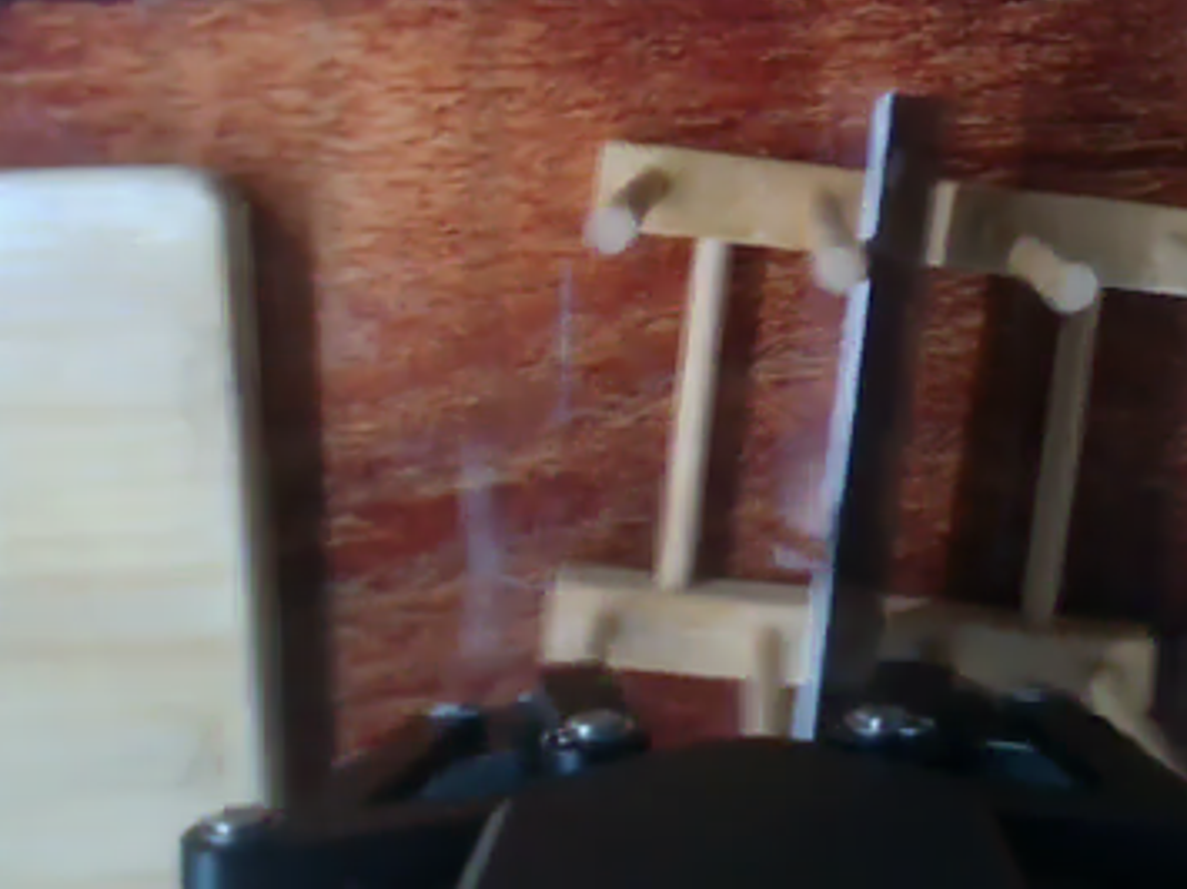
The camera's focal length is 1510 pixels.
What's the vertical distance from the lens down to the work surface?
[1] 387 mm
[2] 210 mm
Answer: [1] 387 mm
